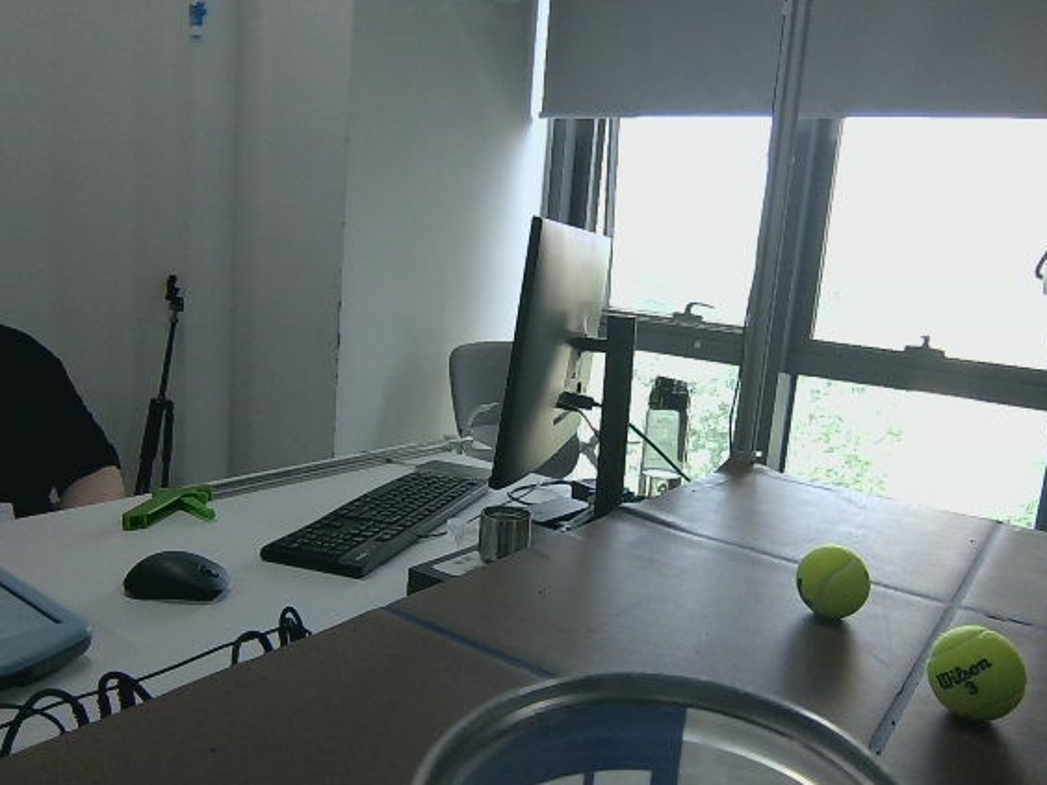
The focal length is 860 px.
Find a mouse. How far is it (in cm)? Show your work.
Location: (177, 578)
Endpoints: (175, 552), (175, 602)
Size in pixels = 602 − 552 = 50 px
Actual size ≈ 5.7 cm
Distance from the camera = focal length × actual size / size in pixels = 860 × 5.7 / 50 = 98.0 cm
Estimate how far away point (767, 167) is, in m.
1.427
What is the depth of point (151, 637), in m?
0.852
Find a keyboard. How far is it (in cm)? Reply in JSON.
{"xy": [372, 516], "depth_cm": 123.0}
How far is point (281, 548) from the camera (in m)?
1.086
